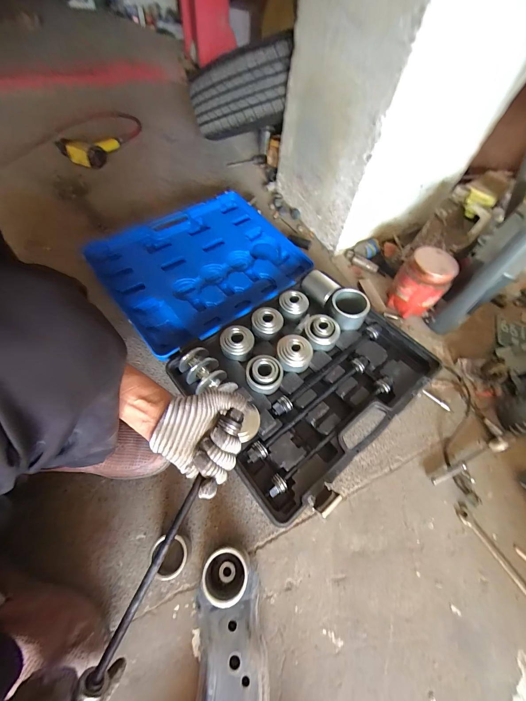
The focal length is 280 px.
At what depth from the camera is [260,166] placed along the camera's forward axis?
1.099 m

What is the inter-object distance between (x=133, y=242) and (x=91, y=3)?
212.8 cm

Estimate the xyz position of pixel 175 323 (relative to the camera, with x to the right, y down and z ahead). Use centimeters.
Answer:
(-22.0, -6.8, 69.2)

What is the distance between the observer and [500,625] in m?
0.450

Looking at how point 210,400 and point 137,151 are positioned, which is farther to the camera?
point 137,151

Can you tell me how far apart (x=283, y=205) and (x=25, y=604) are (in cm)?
114.2

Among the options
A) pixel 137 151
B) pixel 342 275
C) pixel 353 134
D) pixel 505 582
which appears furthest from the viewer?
pixel 137 151

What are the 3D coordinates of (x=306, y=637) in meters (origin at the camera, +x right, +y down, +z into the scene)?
(0.068, 0.447, 0.429)

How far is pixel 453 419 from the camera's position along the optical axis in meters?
0.623

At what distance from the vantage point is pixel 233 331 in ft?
2.026

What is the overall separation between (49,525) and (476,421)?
0.871m

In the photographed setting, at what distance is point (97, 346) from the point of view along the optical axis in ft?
0.672

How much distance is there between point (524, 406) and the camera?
574mm

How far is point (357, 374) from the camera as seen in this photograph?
24.57 inches

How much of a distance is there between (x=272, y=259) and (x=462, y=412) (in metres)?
0.634

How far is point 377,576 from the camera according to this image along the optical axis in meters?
0.471

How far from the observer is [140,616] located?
428mm

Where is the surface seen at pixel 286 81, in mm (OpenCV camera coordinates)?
(67, -770, 790)

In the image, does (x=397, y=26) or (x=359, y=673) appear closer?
(x=359, y=673)

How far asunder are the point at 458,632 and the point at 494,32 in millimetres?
1112

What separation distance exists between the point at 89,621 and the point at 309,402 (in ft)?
1.594

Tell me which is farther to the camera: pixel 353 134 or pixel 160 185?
pixel 160 185

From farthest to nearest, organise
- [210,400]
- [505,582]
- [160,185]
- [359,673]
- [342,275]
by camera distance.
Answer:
[160,185], [342,275], [505,582], [359,673], [210,400]
